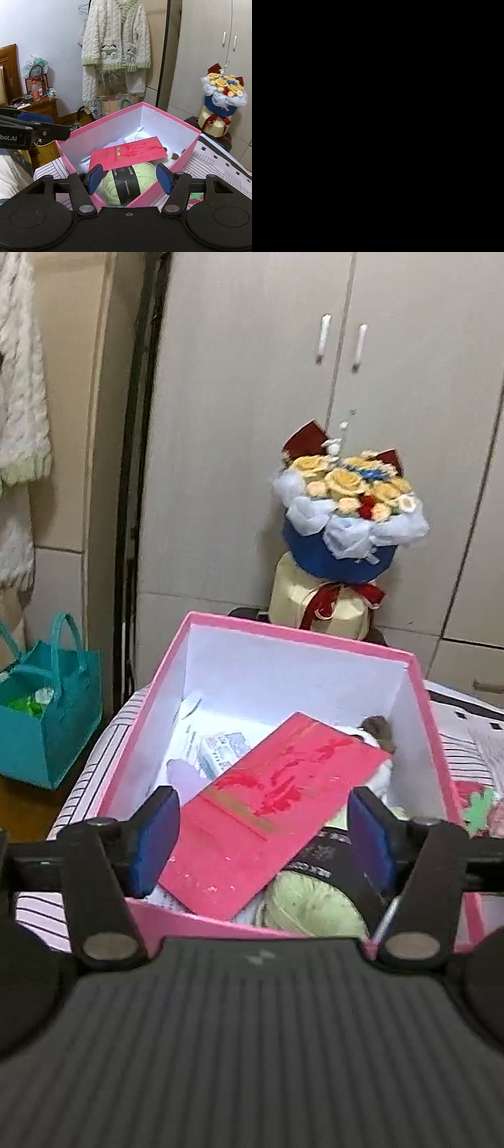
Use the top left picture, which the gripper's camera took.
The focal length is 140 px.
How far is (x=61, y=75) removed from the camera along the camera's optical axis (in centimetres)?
137.6

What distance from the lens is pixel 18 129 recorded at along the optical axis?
92 millimetres

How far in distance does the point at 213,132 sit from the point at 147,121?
490 millimetres

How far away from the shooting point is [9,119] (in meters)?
0.097

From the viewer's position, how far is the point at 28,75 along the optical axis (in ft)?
3.526

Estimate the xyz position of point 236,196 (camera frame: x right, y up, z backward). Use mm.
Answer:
(56, -35, -50)

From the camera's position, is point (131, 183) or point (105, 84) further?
point (105, 84)

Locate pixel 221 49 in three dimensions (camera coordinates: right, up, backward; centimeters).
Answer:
(58.1, 48.6, -65.6)

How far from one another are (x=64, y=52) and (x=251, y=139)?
1.799 meters

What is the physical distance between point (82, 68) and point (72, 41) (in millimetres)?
342

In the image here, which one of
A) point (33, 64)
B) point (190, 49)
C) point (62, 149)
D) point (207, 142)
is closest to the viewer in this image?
point (62, 149)

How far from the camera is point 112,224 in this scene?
47mm

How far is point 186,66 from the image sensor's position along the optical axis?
87.5 cm

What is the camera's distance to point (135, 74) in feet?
3.988

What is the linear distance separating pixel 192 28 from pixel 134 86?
73.4 cm

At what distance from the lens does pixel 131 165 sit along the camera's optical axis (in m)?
0.292

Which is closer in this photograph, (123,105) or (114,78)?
(123,105)

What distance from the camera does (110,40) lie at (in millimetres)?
877

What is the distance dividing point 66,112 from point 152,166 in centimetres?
158.1

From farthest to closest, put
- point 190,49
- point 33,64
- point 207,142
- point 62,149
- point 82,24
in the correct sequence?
point 82,24 > point 33,64 > point 190,49 > point 207,142 > point 62,149

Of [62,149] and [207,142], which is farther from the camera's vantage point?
[207,142]

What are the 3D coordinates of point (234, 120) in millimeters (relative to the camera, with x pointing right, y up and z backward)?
(713, 50, -762)

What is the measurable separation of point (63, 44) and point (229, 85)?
1461 mm
